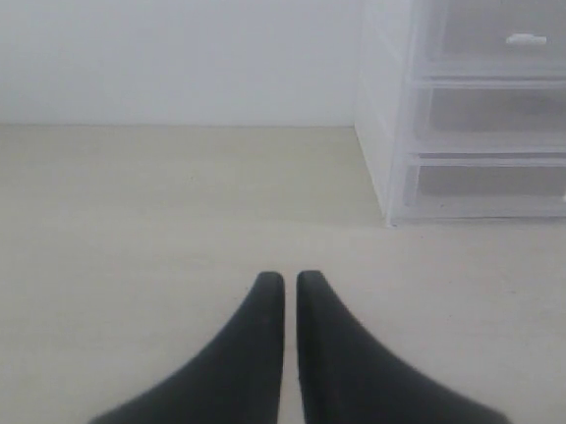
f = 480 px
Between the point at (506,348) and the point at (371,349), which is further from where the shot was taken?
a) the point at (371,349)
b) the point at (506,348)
b
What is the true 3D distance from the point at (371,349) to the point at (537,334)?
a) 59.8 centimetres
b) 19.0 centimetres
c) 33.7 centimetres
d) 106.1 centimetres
c
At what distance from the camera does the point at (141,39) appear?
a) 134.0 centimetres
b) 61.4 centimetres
b
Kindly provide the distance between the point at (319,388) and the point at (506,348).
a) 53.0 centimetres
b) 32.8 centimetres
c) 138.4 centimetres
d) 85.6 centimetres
b
